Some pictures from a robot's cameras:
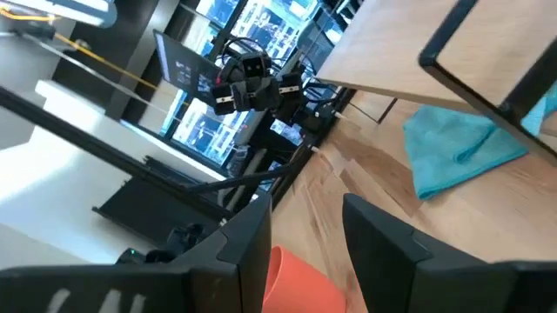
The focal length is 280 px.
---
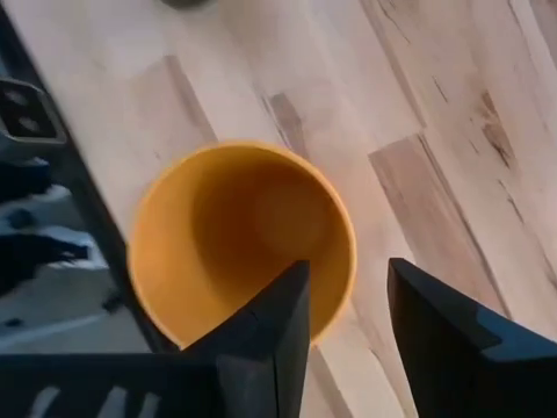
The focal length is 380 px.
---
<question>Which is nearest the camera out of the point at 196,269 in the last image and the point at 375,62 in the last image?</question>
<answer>point at 196,269 in the last image</answer>
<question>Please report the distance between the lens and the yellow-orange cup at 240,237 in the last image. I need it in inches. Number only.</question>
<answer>10.0</answer>
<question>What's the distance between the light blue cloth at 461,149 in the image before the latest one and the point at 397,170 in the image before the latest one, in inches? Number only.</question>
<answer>4.4</answer>
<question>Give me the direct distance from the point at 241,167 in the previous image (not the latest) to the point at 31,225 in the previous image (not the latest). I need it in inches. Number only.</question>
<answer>112.9</answer>
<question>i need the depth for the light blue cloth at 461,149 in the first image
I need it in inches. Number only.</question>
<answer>11.9</answer>
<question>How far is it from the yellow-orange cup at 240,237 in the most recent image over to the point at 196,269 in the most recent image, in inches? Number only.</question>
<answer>2.5</answer>
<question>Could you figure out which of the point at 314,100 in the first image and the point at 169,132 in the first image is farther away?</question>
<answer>point at 169,132 in the first image</answer>
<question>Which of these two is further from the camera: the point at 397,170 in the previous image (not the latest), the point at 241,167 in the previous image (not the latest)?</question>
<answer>point at 241,167 in the previous image (not the latest)</answer>
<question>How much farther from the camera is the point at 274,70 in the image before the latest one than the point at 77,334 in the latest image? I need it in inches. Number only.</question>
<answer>12.3</answer>
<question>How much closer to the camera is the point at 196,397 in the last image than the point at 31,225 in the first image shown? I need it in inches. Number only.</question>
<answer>109.8</answer>
